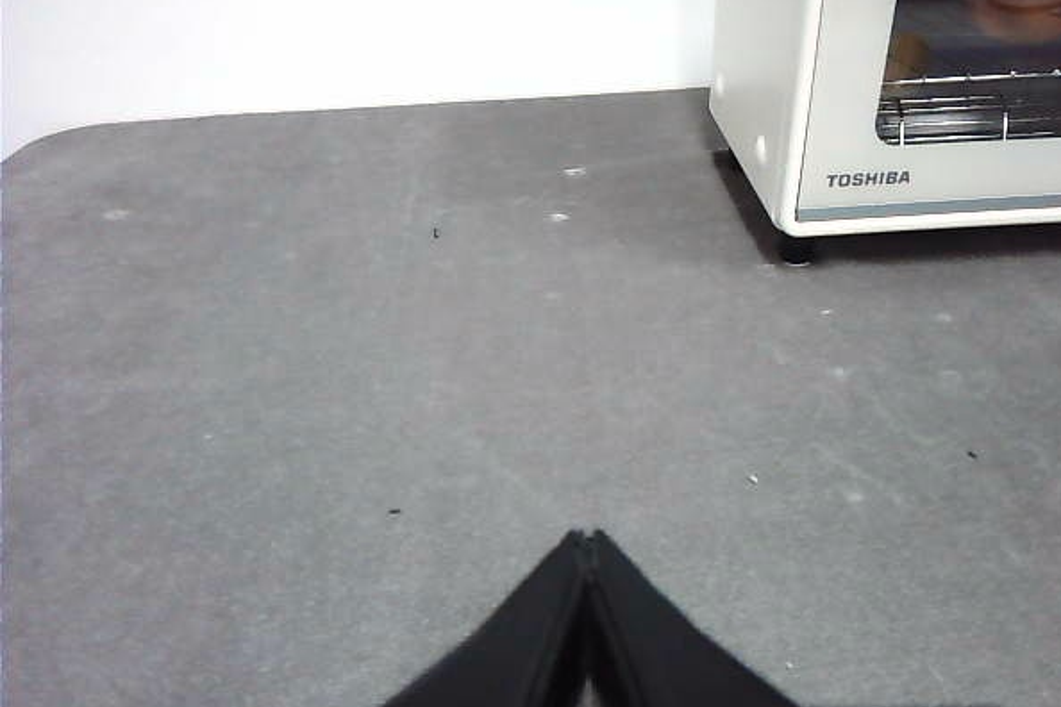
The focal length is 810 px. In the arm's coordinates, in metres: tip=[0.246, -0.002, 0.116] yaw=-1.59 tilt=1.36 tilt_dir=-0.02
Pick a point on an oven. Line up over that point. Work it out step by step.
Oven: at (949, 99)
Spot straight below the gripper: below the image
Gap right in the image ≈ 0.168 m
Gap up in the image ≈ 0.300 m
Image right, in the arm's axes = (cos(yaw), sin(yaw)) = (cos(-1.59), sin(-1.59)) = (-0.019, -1.000)
Image up, in the arm's axes = (-sin(yaw), cos(yaw)) = (1.000, -0.019)
Move = gap right · image right + gap up · image up = 0.168 · (-0.019, -1.000) + 0.300 · (1.000, -0.019) = (0.297, -0.174) m
Target = tip + move = (0.246, -0.002) + (0.297, -0.174) = (0.543, -0.176) m
Distance to move = √(0.297² + (-0.174)²) = 0.344 m
Already lined up (within 0.02 m)? 0.344 ≥ 0.02, so no
